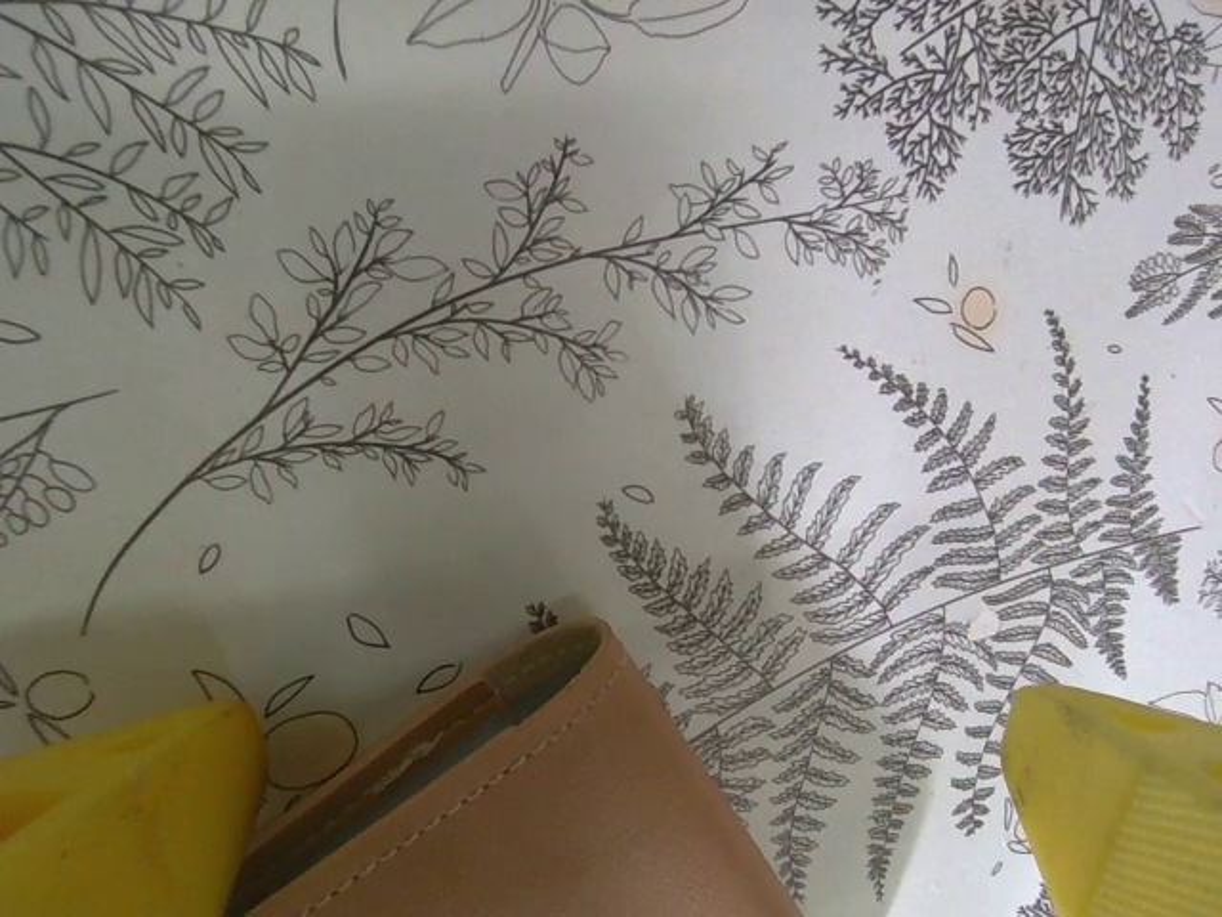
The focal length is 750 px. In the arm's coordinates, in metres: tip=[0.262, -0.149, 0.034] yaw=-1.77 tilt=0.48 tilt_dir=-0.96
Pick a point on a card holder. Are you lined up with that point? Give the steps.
Card holder: at (548, 793)
Going straight down, the gripper lands at: (630, 729)
Offset right in the image ≈ -0.011 m
Offset up in the image ≈ -0.005 m
Image right, in the arm's axes = (cos(yaw), sin(yaw)) = (cos(-1.77), sin(-1.77)) = (-0.198, -0.980)
Image up, in the arm's axes = (-sin(yaw), cos(yaw)) = (0.980, -0.198)
Move = offset right × image right + offset up × image up = -0.011 × (-0.198, -0.980) + (-0.005) × (0.980, -0.198) = (-0.003, 0.012) m
Goal = tip + move = (0.262, -0.149) + (-0.003, 0.012) = (0.259, -0.137) m
Length of the move = √((-0.003)² + 0.012²) = 0.012 m
Lined up (within 0.02 m)? 0.012 < 0.02, so yes
